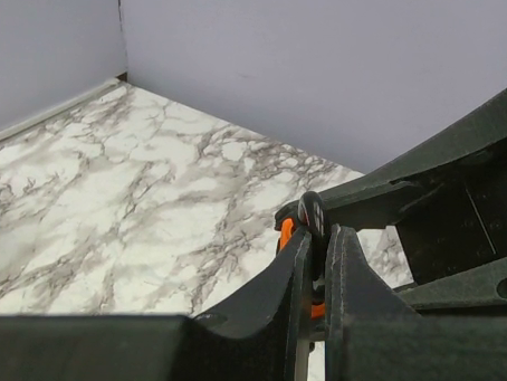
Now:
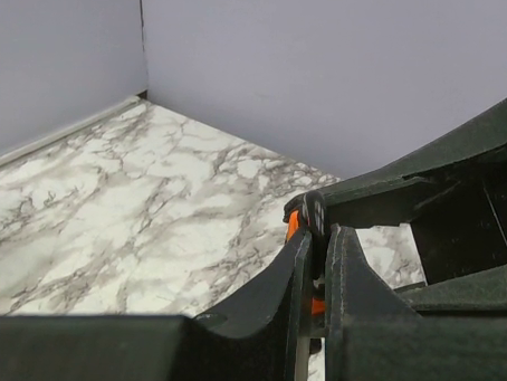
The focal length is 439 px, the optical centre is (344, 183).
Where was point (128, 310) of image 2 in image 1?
[116, 297]
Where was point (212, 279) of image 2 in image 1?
[200, 263]
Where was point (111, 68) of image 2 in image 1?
[88, 50]
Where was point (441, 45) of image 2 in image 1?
[427, 23]
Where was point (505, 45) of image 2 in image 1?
[490, 23]
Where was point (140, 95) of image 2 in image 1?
[119, 77]
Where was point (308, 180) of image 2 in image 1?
[294, 162]
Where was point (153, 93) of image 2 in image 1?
[133, 74]
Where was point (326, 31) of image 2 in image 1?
[310, 10]
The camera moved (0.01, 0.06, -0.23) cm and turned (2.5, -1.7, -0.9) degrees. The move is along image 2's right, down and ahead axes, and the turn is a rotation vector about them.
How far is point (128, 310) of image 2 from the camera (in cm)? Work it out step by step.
In image 1: (116, 297)
Lens distortion: small
With the camera's turn undone = (116, 297) rotated by (-2.5, 1.7, 0.9) degrees = (128, 312)
Shift in y = 312 - 310 = 2 px, too small to triangulate
Estimated depth: about 48.6 cm
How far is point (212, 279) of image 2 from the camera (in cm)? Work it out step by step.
In image 1: (200, 263)
Lens distortion: small
With the camera's turn undone = (200, 263) rotated by (-2.5, 1.7, 0.9) degrees = (212, 280)
Shift in y = 280 - 279 = 1 px, too small to triangulate
Estimated depth: about 54.0 cm
